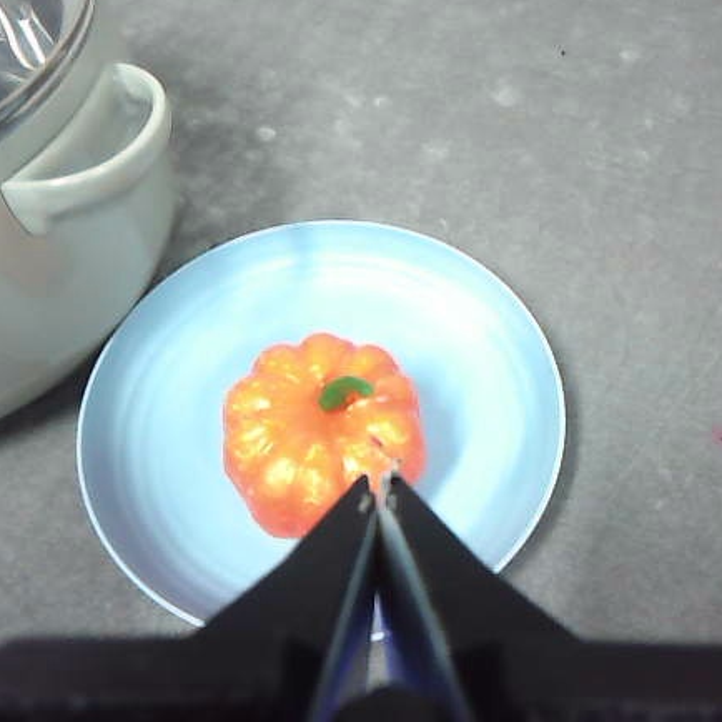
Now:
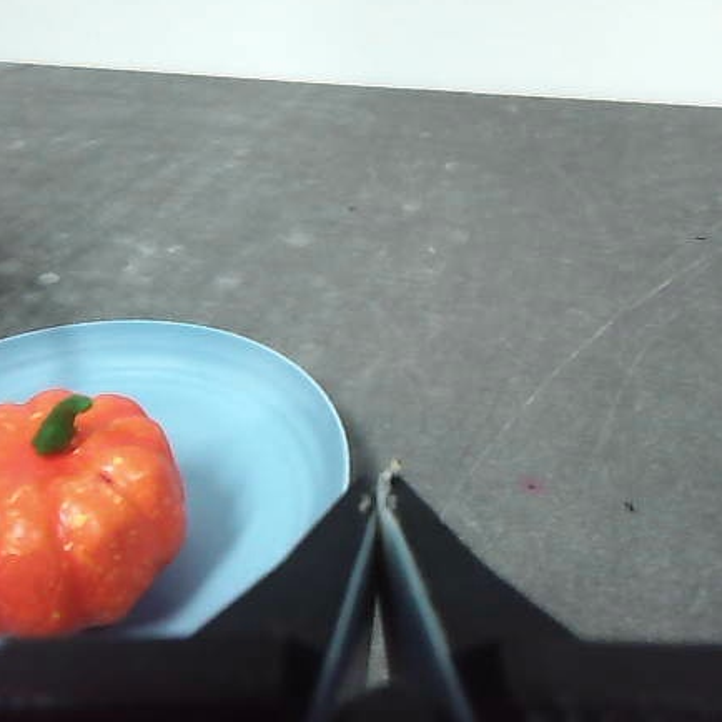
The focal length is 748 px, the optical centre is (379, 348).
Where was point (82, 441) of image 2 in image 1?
[354, 400]
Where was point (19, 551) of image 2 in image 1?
[317, 501]
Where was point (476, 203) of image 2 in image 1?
[704, 55]
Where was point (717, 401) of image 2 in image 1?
out of view
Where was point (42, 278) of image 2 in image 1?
[260, 133]
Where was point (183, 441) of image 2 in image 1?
[406, 349]
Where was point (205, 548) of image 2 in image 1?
[434, 468]
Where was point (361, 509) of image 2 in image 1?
on the gripper
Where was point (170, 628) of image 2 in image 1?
hidden
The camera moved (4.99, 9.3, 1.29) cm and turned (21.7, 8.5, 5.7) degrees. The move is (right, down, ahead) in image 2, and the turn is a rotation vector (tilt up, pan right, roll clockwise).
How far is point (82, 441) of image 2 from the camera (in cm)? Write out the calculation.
Same point in image 1: (354, 400)
Lens distortion: small
Corrected for the turn = (354, 400) rotated by (-21.7, -8.5, -5.7) degrees = (253, 720)
Parallax in y = 720 − 441 = 279 px
Pixels from centre = 720 − 348 = 372 px
Depth = (focal length × move down − pixels from centre × move ahead) ÷ parallax = (748 × 9.3 − 372 × 1.29) ÷ 279 = (6956.4 − 479.88) ÷ 279 = 6476.52 ÷ 279 = 23.2 cm
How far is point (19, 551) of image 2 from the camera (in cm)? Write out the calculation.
Same point in image 1: (317, 501)
Lens distortion: small
Corrected for the turn = (317, 501) rotated by (-21.7, -8.5, -5.7) degrees = (216, 861)
Parallax in y = 861 − 551 = 310 px
Pixels from centre = 861 − 348 = 513 px
Depth = (focal length × move down − pixels from centre × move ahead) ÷ parallax = (748 × 9.3 − 513 × 1.29) ÷ 310 = (6956.4 − 661.77) ÷ 310 = 6294.63 ÷ 310 = 20.3 cm
